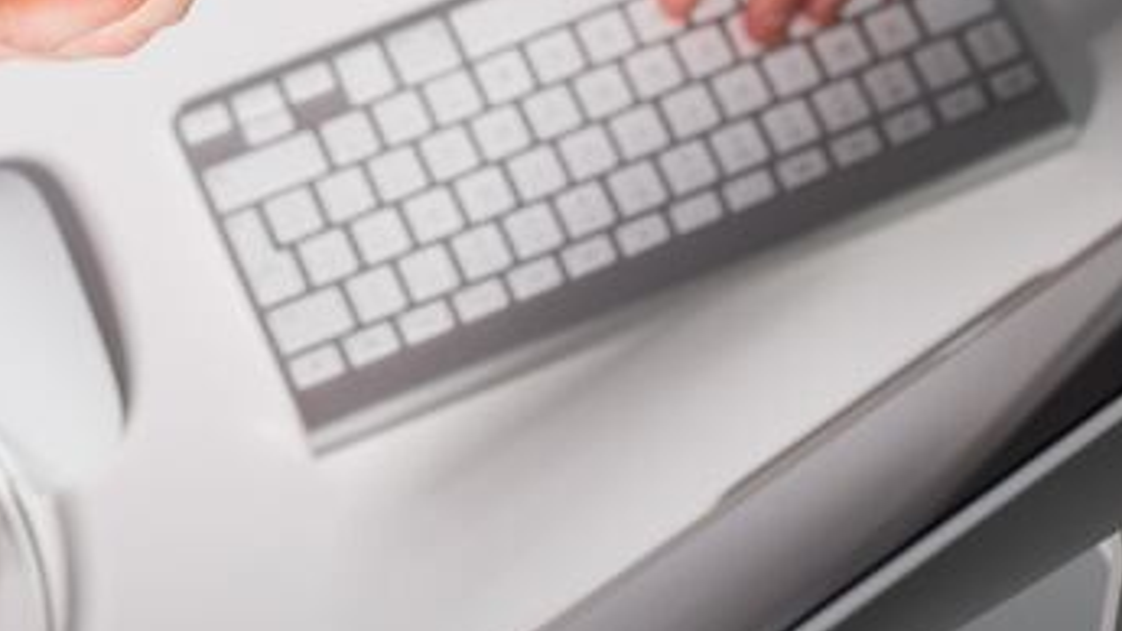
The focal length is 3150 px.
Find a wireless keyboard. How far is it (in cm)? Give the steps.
Position in the image: (580, 154)
Endpoints: (235, 252), (1022, 37)
Size in pixels = sqrt((1022 - 235)^2 + (252 - 37)^2) = 816 px
Real size: about 27.1 cm
Depth = focal length * real size / size in pixels = 3150 * 27.1 / 816 = 104.6 cm
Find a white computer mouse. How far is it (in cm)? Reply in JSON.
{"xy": [11, 317], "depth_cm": 102.5}
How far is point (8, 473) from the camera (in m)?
1.027
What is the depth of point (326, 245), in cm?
103.4
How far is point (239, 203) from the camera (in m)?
1.039
